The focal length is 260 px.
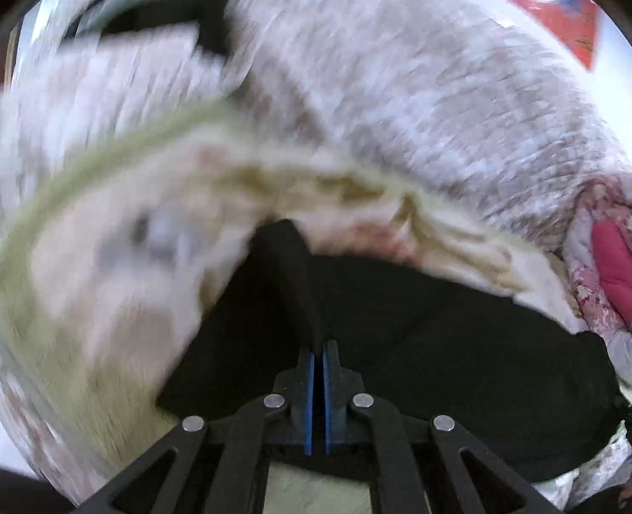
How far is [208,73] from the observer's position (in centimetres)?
34.8

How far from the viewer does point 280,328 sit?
0.147 metres

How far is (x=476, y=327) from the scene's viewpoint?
0.202m

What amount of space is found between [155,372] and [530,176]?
671 millimetres

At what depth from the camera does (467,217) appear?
0.395m

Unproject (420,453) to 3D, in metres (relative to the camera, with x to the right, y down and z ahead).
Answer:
(0.032, 0.058, 0.057)

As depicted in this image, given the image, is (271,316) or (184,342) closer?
(184,342)

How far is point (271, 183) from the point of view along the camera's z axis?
10.49 inches

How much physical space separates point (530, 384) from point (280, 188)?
1.082 ft

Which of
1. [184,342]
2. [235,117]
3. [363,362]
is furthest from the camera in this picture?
[235,117]

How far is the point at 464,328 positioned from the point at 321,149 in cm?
29.2

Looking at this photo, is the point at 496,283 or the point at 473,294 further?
the point at 496,283

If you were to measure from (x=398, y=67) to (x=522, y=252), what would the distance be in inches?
16.93

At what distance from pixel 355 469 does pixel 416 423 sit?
71 millimetres

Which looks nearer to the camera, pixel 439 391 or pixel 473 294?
pixel 439 391

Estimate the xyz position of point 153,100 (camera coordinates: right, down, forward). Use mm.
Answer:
(-203, -204, 241)

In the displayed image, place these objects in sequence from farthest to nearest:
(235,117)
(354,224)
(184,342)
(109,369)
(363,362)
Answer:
1. (235,117)
2. (354,224)
3. (363,362)
4. (184,342)
5. (109,369)

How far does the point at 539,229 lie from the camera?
0.474 meters

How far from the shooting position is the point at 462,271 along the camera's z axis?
296mm

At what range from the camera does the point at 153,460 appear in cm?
4.3

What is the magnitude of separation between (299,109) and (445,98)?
0.926 feet

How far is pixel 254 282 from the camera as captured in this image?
17.0 centimetres

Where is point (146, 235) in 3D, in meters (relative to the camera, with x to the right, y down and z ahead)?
(-0.122, -0.018, 0.161)
